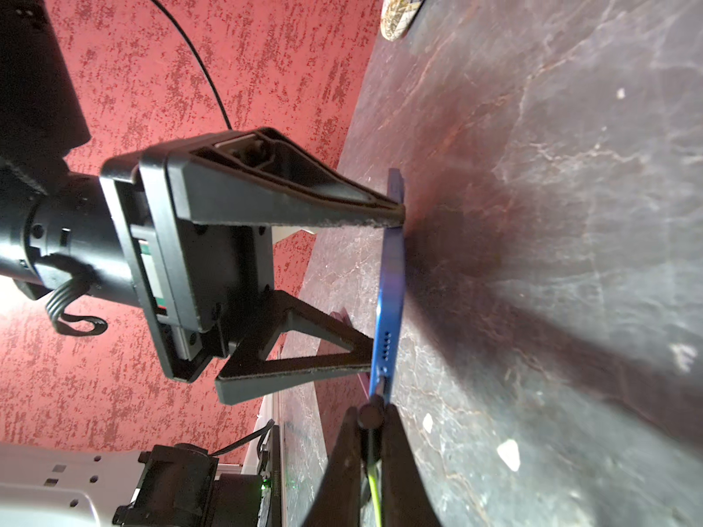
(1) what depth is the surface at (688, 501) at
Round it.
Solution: 6cm
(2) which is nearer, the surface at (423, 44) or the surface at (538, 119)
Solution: the surface at (538, 119)
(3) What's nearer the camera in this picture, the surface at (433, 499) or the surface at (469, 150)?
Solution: the surface at (433, 499)
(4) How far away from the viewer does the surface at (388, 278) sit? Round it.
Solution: 9cm
